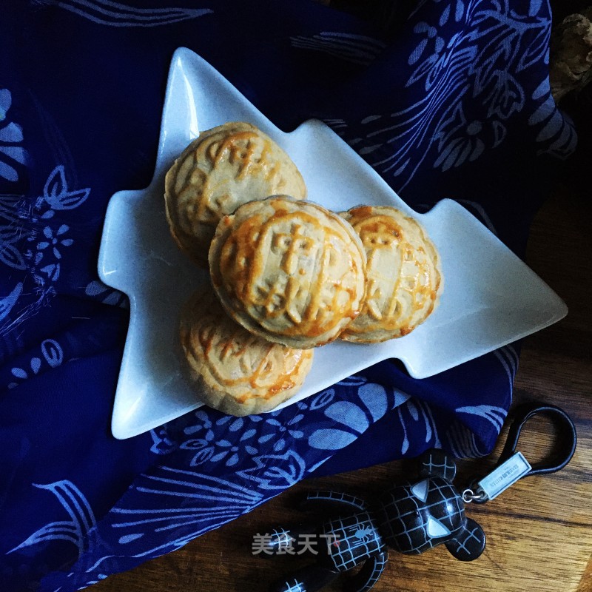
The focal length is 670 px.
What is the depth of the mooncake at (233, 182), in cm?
27.1
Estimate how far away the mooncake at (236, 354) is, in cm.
27.9
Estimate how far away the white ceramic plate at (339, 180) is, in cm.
29.9
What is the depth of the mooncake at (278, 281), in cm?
24.4
